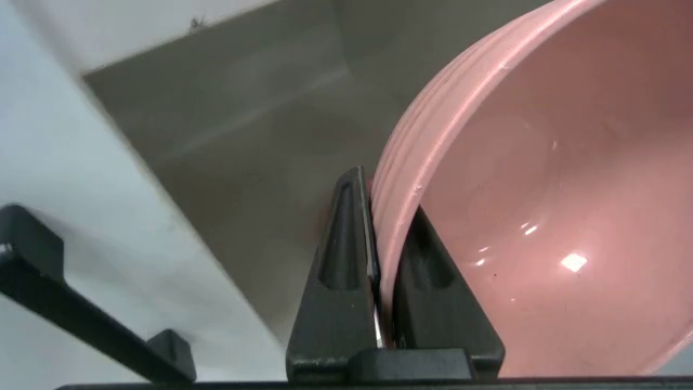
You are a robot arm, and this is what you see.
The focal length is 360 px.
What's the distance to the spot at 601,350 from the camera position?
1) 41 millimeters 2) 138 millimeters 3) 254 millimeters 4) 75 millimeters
2
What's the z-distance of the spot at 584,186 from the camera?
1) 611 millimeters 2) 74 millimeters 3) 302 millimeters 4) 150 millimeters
4
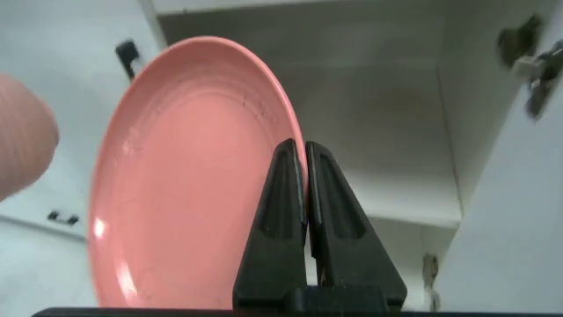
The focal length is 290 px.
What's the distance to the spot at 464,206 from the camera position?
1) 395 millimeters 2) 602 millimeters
1
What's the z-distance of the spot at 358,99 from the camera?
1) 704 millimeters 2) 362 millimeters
1
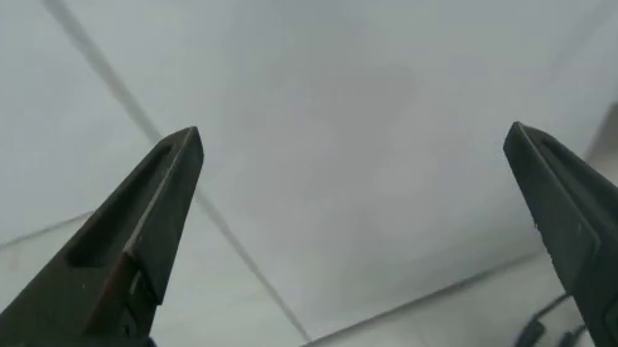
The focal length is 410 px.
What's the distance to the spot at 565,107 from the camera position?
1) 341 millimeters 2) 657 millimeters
1
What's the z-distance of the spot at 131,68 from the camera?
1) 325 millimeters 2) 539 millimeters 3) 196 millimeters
3
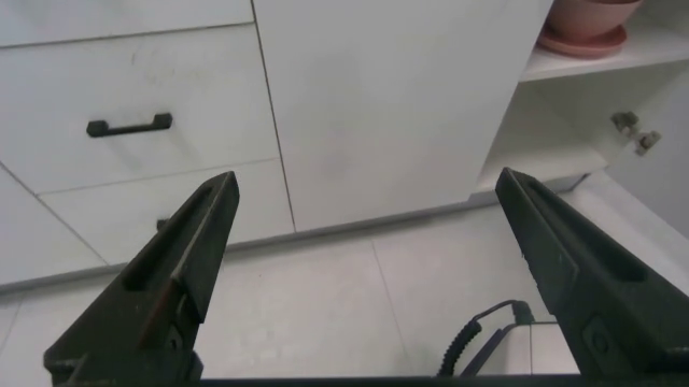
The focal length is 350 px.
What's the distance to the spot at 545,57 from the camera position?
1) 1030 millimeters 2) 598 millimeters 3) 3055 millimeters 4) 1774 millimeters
2
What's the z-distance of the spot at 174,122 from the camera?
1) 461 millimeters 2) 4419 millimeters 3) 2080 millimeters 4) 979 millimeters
1
